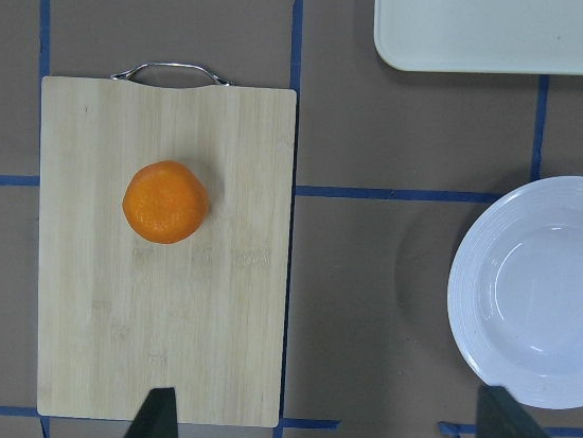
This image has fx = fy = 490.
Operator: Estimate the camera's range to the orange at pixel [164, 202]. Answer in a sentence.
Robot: The estimated depth of the orange at pixel [164, 202] from the camera is 410 mm.
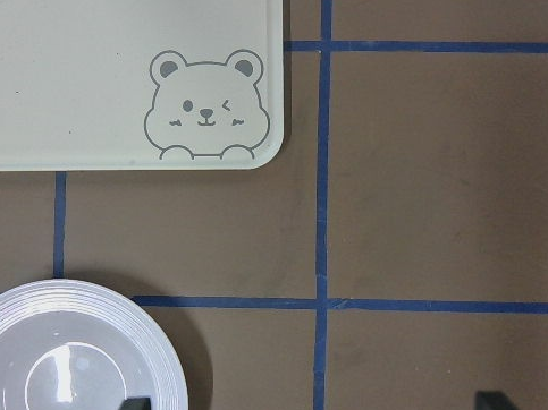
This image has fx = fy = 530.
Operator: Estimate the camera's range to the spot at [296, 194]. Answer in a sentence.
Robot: The estimated depth of the spot at [296, 194] from the camera is 491 mm.
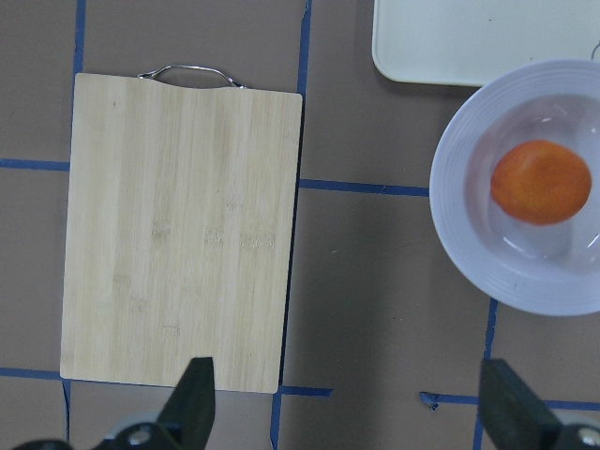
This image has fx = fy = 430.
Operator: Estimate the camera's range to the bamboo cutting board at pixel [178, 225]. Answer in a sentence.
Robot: The estimated depth of the bamboo cutting board at pixel [178, 225] from the camera is 477 mm.
